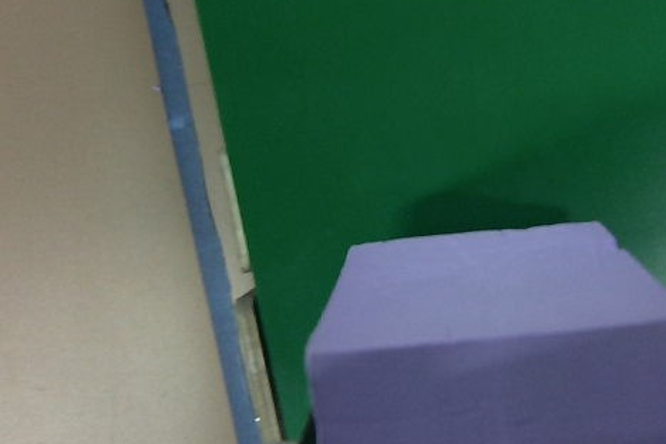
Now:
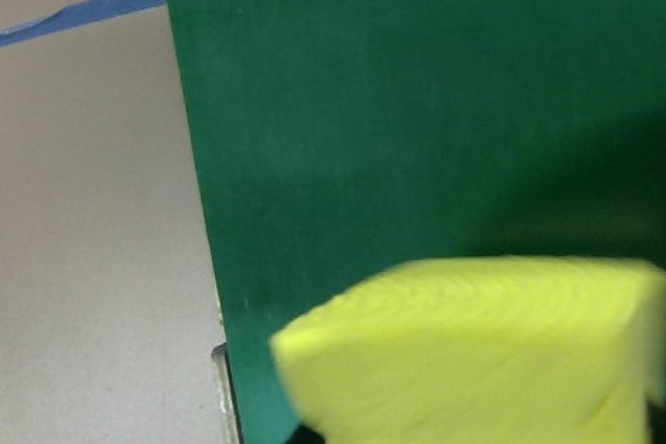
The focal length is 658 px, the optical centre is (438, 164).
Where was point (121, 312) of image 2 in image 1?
[55, 295]
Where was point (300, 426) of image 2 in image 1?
on the gripper
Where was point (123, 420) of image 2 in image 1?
[60, 423]
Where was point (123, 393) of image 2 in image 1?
[59, 391]
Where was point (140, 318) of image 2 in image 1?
[80, 299]
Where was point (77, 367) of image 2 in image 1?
out of view
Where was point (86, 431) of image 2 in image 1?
out of view
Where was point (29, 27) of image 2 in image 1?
out of view
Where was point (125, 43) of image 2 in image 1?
out of view
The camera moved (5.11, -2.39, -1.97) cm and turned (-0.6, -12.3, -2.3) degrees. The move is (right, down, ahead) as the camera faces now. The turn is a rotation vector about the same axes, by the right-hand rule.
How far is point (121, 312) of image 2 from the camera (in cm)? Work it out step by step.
Match in image 1: (55, 295)
Lens distortion: small
Without the rotation = (55, 295) rotated by (0.6, 12.3, 2.3) degrees = (222, 265)
Parallax in x = 222 − 121 = 101 px
Pixels from centre = 222 − 438 = -216 px
Depth = (focal length × move right − pixels from centre × move ahead) ÷ parallax = (658 × 5.11 − (-216) × (-1.97)) ÷ 101 = (3362.38 − 425.52) ÷ 101 = 2936.86 ÷ 101 = 29.1 cm
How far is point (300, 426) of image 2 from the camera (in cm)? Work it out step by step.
Match in image 1: it moves with the camera, so can't triangulate
Estimated depth ≈ 13.1 cm
